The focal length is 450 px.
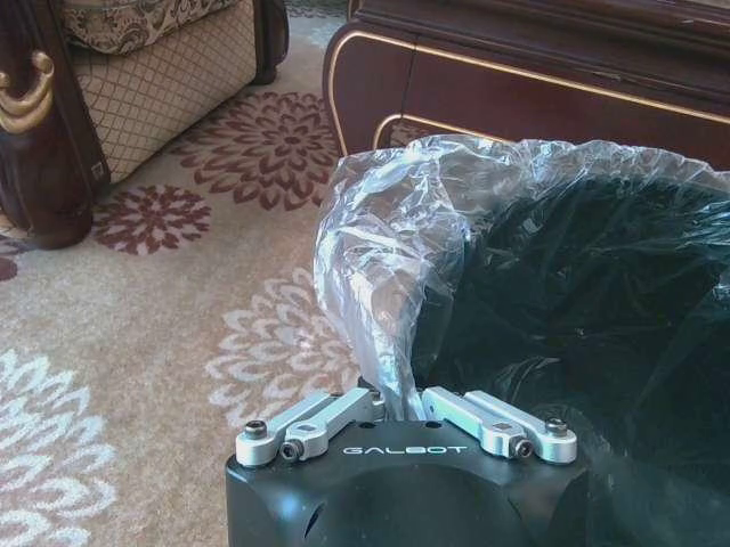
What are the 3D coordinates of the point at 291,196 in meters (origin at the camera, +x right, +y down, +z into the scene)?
(-0.172, -0.190, 1.015)

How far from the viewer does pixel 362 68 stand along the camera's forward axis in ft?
2.020

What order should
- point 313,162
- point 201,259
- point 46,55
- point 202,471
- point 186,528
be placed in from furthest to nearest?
point 313,162, point 201,259, point 46,55, point 202,471, point 186,528

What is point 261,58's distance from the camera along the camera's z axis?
4.281ft

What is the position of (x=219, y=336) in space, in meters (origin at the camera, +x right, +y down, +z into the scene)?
(-0.239, 0.090, 0.727)

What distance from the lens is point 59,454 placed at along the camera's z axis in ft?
1.872

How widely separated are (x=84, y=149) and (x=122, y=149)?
104 mm

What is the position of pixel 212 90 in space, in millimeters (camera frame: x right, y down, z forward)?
(-390, -480, 1126)

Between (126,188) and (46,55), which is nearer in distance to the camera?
(46,55)

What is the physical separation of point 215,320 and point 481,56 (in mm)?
559

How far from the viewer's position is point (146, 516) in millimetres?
533

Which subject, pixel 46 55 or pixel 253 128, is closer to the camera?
pixel 46 55

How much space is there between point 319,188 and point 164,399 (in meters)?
0.583

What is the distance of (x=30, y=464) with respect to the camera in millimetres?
557

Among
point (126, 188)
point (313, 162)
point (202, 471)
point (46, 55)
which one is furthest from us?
point (313, 162)

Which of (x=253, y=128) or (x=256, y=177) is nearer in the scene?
(x=256, y=177)

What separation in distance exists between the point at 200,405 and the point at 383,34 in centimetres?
56.2

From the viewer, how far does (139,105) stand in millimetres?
888

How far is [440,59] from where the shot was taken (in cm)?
57.6

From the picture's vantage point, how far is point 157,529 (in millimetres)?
525

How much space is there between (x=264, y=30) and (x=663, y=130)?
3.603 ft

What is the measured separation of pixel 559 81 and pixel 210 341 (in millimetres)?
619

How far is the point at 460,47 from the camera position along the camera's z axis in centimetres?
55.9
